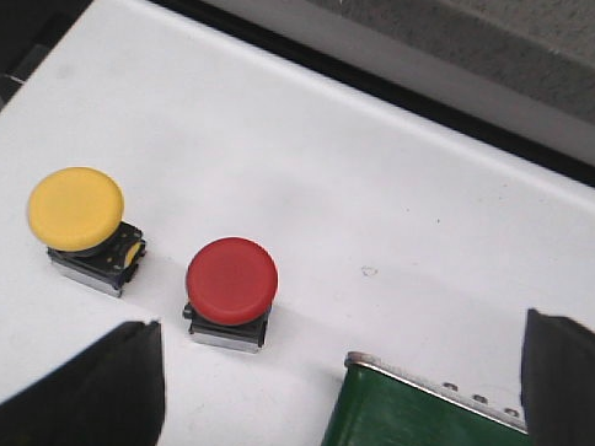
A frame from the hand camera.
If this picture were projected onto a translucent screen, which side would the yellow button at <75, 205> be on for someone watching from behind it: right or left?
=> right
Would a robot be mistaken if it reported that the red button at <231, 275> appears right of the yellow button at <75, 205> in the camera image?
=> no
